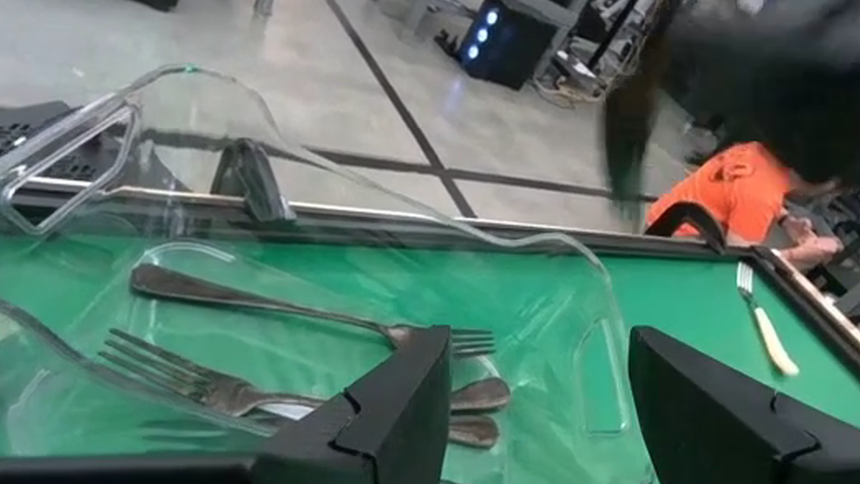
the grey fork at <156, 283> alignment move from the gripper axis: left 7.4in and down 2.1in
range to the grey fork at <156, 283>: 11.0in
